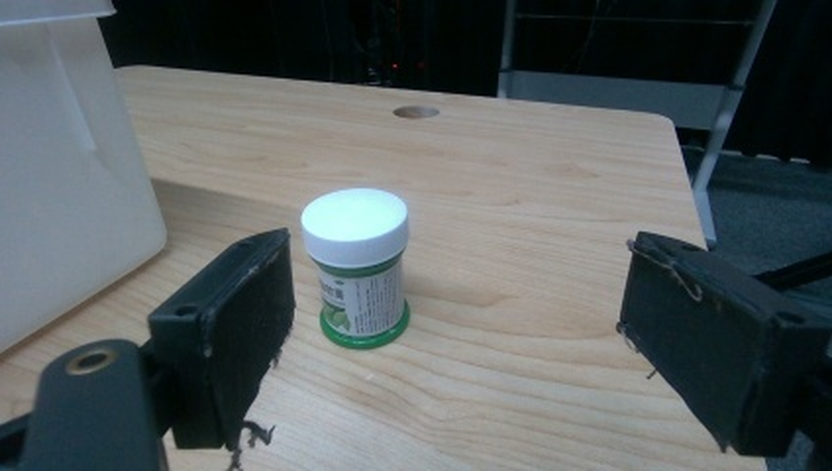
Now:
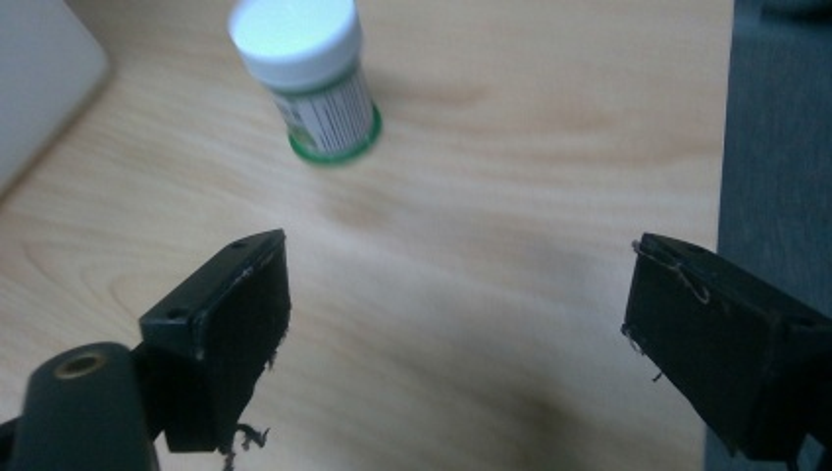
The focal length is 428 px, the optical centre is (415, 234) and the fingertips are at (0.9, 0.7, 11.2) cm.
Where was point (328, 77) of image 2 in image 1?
[376, 265]
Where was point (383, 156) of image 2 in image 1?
[410, 344]
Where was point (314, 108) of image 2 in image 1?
[358, 291]
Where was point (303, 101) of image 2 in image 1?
[349, 282]
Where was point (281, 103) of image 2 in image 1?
[328, 282]
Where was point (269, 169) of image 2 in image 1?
[295, 347]
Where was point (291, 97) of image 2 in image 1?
[339, 278]
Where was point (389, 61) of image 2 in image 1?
[420, 268]
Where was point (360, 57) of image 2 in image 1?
[404, 253]
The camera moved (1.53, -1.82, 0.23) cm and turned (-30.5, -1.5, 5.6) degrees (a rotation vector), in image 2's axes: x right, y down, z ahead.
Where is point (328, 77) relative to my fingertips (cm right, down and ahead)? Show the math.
In image 1: (376, 265)
Lens distortion: small
With the camera's turn undone = (376, 265) rotated by (30.5, 1.5, -5.6) degrees = (375, 26)
Shift in y = 26 - 77 = -51 px
Pixels from centre = 26 - 234 = -208 px
Depth = (focal length * move down - pixels from centre * move ahead) / shift = (428 * (-1.82) - (-208) * 0.23) / (-51) = (-778.96 - (-47.84)) / (-51) = -731.12 / (-51) = 14.3 cm
Right of the camera = (x - centre x) * depth / focal length = (328 - 415) * 14.3 / 428 = -2.9 cm
Down from the camera = (y - centre y) * depth / focal length = (77 - 234) * 14.3 / 428 = -5.2 cm
Offset = (right, down, depth) - fingertips = (-2.9, -5.2, 14.3) - (0.9, 0.7, 11.2) = (-3.8, -5.9, 3.1) cm
Would closing now pinch that exact spot? no
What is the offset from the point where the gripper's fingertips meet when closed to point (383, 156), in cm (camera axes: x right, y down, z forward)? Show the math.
In image 1: (410, 344)
Lens distortion: small
With the camera's turn undone = (410, 344) rotated by (30.5, 1.5, -5.6) degrees = (421, 110)
Shift in y = 110 - 156 = -46 px
Pixels from centre = 110 - 234 = -124 px
Depth = (focal length * move down - pixels from centre * move ahead) / shift = (428 * (-1.82) - (-124) * 0.23) / (-46) = (-778.96 - (-28.52)) / (-46) = -750.44 / (-46) = 16.3 cm
Right of the camera = (x - centre x) * depth / focal length = (383 - 415) * 16.3 / 428 = -1.2 cm
Down from the camera = (y - centre y) * depth / focal length = (156 - 234) * 16.3 / 428 = -3.0 cm
Offset = (right, down, depth) - fingertips = (-1.2, -3.0, 16.3) - (0.9, 0.7, 11.2) = (-2.1, -3.7, 5.1) cm
Would closing now pinch that exact spot? no
